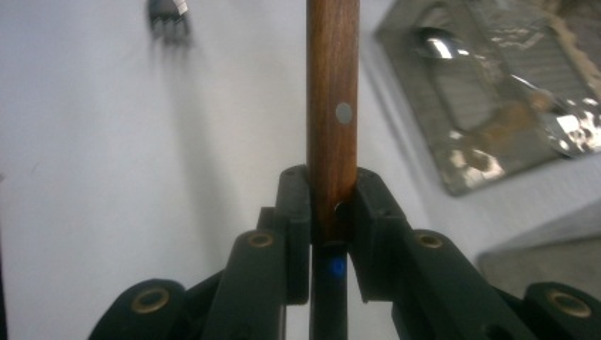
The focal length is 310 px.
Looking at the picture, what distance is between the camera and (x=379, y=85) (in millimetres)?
235

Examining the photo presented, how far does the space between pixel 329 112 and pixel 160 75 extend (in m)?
0.139

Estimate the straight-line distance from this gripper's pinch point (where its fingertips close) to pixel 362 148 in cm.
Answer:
10.4

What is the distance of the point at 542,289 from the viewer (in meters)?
0.056

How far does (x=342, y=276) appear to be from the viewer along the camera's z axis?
0.276 feet

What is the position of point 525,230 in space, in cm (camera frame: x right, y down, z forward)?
(16.9, 4.5, 22.9)

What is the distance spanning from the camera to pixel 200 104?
18.3cm

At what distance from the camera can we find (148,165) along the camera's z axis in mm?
160

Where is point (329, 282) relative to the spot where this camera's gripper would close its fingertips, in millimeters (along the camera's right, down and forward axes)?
(-1, 24, -29)

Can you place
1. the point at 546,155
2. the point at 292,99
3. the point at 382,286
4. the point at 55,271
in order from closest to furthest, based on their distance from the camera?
the point at 382,286
the point at 55,271
the point at 546,155
the point at 292,99

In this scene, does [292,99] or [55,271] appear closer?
[55,271]

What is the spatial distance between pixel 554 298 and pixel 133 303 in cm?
7.5

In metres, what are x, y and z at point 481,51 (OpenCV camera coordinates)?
(0.102, -0.066, 0.172)

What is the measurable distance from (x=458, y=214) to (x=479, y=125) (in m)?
0.066

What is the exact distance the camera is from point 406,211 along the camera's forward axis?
0.661 feet

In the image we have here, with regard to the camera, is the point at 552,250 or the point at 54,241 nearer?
the point at 54,241

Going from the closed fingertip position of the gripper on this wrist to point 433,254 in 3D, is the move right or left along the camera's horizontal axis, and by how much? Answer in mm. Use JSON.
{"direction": "right", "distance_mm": 18}

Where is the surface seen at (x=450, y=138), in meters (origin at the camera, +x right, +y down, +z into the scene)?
(0.100, -0.021, 0.204)

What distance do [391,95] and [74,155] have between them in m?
0.206

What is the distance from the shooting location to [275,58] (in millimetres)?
213

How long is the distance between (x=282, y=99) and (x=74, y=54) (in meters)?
0.120

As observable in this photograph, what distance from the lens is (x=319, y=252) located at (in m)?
0.084

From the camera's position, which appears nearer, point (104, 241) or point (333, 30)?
point (333, 30)

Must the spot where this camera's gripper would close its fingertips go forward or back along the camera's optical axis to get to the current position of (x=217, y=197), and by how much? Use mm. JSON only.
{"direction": "forward", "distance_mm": 54}

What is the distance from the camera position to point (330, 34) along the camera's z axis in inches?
3.16

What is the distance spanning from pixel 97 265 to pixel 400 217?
0.449 feet

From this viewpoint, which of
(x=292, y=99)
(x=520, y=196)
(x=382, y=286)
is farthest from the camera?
(x=520, y=196)
